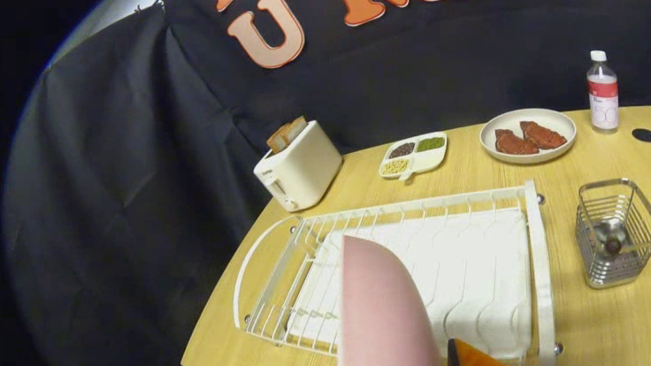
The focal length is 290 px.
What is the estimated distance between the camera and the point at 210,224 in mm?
1052

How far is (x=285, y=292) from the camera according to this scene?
48.3 cm

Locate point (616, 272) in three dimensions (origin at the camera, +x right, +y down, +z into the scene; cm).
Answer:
(28.0, 9.5, 16.4)

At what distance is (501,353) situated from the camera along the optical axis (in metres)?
0.203

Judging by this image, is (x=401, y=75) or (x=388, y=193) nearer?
(x=388, y=193)

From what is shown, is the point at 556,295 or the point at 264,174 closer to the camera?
the point at 556,295

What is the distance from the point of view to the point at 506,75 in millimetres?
542

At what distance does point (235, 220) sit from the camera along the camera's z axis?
1120 mm

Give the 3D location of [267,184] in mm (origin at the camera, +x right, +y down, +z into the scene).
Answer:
(-133, 0, 655)

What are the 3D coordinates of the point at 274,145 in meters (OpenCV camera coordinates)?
(-0.124, -0.102, 0.681)

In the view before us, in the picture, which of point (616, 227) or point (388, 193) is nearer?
point (616, 227)

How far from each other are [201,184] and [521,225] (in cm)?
104.0

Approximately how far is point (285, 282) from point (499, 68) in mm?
698

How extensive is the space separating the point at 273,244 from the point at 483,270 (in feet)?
1.542

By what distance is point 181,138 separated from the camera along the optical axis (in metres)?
0.995

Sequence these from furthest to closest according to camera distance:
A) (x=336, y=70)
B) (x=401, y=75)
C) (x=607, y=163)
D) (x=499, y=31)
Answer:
(x=336, y=70)
(x=401, y=75)
(x=499, y=31)
(x=607, y=163)

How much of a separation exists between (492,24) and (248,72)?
0.763 meters

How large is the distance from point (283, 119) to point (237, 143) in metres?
0.233

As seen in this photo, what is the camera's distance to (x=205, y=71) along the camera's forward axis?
1.005 metres

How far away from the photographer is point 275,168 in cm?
63.2

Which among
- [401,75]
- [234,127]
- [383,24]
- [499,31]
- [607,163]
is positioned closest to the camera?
[607,163]

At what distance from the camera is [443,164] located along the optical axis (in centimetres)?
55.2

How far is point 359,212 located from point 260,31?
75.0 cm
